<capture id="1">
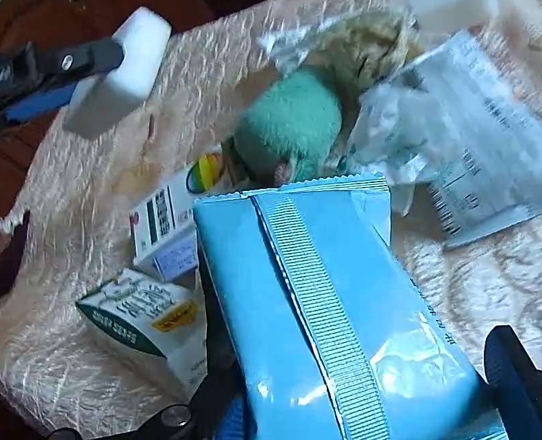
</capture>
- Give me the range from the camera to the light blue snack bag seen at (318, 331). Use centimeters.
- 10.2 cm
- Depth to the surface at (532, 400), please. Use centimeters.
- 6.8 cm
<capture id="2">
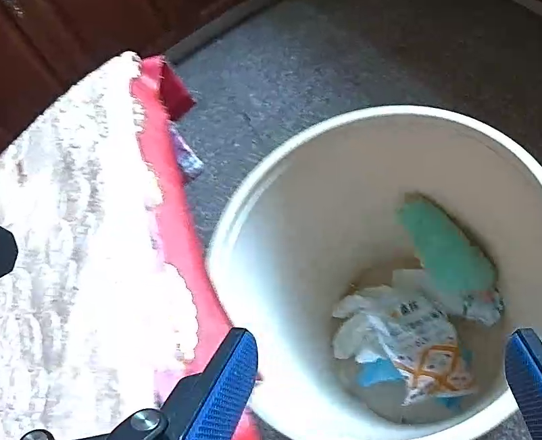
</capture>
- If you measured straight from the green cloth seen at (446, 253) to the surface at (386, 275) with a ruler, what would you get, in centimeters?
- 8.4 cm
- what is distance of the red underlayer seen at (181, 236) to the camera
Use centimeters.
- 27.8 cm
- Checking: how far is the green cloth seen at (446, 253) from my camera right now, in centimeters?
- 41.1 cm
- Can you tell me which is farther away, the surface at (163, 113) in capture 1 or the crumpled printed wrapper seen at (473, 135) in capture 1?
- The surface at (163, 113) in capture 1
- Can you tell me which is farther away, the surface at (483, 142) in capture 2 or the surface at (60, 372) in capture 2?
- The surface at (483, 142) in capture 2
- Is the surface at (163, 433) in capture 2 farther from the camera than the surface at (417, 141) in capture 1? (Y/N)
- N
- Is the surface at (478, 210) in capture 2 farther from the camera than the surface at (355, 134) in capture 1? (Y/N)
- Y
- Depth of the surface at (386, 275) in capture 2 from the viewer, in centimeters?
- 47.3 cm
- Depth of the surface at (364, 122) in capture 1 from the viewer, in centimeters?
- 18.9 cm
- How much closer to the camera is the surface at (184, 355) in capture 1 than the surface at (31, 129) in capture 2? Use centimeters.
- 23.8 cm
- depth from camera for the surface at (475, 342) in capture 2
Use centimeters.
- 40.6 cm
